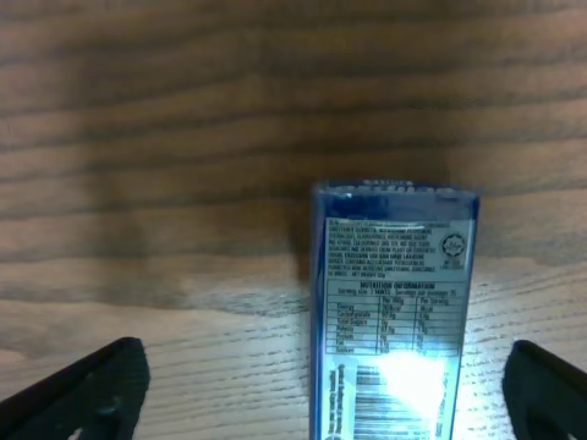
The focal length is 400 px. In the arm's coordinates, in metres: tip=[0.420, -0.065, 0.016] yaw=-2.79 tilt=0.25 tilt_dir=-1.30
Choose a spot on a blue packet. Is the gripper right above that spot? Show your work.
Blue packet: pixel (394, 226)
Where the gripper would land: (317, 353)
Gap right in the picture ~ 0.017 m
Gap up in the picture ~ 0.032 m
Picture right, in the arm's axes = (cos(yaw), sin(yaw)) = (cos(-2.79), sin(-2.79)) = (-0.939, -0.344)
Picture up, in the arm's axes = (-sin(yaw), cos(yaw)) = (0.344, -0.939)
Move = gap right * picture right + gap up * picture up = 0.017 * (-0.939, -0.344) + 0.032 * (0.344, -0.939) = (-0.005, -0.036) m
Target = tip + move = (0.420, -0.065) + (-0.005, -0.036) = (0.415, -0.101) m
Length of the move = sqrt((-0.005)**2 + (-0.036)**2) = 0.036 m
Lined up (within 0.02 m)? 0.036 >= 0.02, so no
